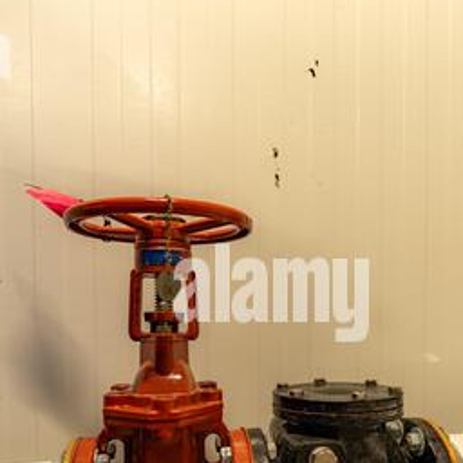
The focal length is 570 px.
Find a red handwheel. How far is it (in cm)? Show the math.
Position in the image: (158, 219)
Edges: (64, 216), (250, 223)
Span in the image = sqrt((250 - 64)**2 + (223 - 216)**2) = 186 px
Physical span ~ 30.4 cm
Distance = focal length * physical span / span in the image = 570 * 30.4 / 186 = 93.2 cm
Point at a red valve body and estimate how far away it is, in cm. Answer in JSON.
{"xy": [156, 447], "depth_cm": 91.4}
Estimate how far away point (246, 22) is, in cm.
131.3
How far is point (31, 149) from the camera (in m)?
1.226
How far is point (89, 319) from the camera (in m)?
1.265
